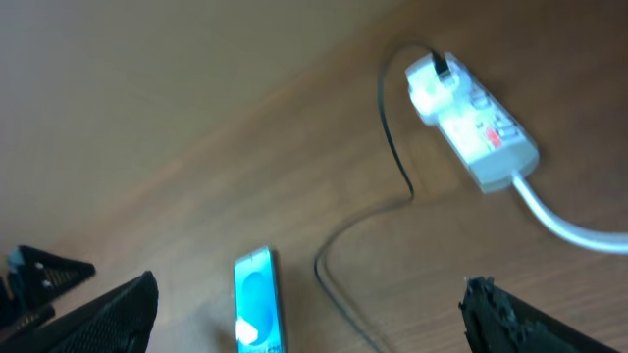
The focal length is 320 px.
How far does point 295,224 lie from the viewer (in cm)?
46.6

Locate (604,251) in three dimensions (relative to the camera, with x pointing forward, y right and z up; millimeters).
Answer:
(275, 256, -66)

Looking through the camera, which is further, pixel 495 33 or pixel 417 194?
pixel 495 33

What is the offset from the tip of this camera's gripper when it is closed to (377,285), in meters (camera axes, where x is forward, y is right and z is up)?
(0.267, 0.076, -0.091)

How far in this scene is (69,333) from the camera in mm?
61

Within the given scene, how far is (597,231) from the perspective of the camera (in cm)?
28.5

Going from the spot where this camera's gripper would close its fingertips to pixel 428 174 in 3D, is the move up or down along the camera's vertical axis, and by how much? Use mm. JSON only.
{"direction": "up", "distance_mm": 37}

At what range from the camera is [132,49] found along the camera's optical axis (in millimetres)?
556

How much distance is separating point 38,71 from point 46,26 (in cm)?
8.6

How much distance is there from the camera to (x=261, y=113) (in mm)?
656

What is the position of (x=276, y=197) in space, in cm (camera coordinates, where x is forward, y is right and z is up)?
(51.3, -5.6, -3.5)

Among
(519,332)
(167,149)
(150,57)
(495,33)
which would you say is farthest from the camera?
(167,149)

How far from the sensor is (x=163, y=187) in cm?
71.0

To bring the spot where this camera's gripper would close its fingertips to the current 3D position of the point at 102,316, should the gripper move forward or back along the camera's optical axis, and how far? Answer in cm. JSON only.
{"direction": "back", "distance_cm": 2.4}

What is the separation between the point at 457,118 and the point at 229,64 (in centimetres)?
43.6

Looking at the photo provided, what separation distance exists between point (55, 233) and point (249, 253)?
690 millimetres

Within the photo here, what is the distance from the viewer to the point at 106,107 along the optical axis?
622mm

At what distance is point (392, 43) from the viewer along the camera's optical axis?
0.557m

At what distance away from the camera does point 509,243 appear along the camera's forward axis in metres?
0.315

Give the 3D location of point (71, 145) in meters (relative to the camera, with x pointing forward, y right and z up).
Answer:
(0.664, -0.504, 0.063)

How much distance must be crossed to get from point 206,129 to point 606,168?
26.42 inches

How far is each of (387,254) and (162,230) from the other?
18.21 inches

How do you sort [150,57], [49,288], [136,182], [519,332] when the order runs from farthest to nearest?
[136,182], [150,57], [49,288], [519,332]

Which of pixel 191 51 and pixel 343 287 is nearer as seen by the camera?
pixel 343 287

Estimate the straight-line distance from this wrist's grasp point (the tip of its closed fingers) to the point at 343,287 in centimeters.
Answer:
30.5

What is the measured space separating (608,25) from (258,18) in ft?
1.635
